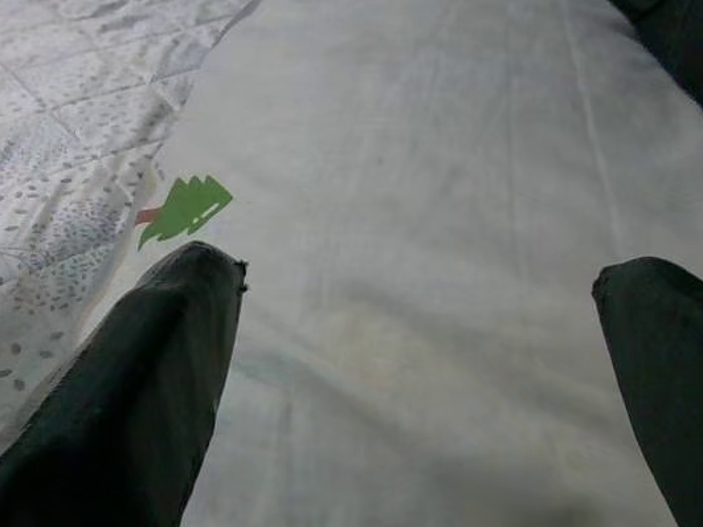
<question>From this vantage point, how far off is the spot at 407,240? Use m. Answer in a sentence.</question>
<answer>Looking through the camera, the spot at 407,240 is about 0.192 metres away.</answer>
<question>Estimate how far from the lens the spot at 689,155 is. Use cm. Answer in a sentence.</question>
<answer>From the lens, the spot at 689,155 is about 21.8 centimetres away.</answer>
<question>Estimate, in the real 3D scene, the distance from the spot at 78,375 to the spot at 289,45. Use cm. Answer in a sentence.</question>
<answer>As the crow flies, the spot at 78,375 to the spot at 289,45 is 26.6 centimetres.</answer>
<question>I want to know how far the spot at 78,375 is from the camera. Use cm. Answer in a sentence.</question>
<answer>Along the camera's viewing axis, the spot at 78,375 is 6.3 centimetres out.</answer>
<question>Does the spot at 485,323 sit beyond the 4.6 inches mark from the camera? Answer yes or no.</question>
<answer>Yes</answer>
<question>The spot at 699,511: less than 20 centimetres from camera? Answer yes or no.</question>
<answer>Yes</answer>
